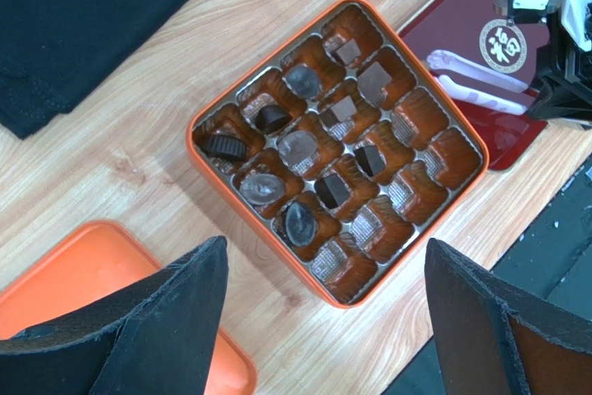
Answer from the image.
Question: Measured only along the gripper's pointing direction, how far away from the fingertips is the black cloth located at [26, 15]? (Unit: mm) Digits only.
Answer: 231

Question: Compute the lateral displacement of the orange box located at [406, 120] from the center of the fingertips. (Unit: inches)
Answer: 2.6 to the right

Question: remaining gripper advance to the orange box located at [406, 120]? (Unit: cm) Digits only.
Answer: 21.4

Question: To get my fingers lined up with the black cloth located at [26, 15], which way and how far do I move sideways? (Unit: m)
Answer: 0.226 to the left

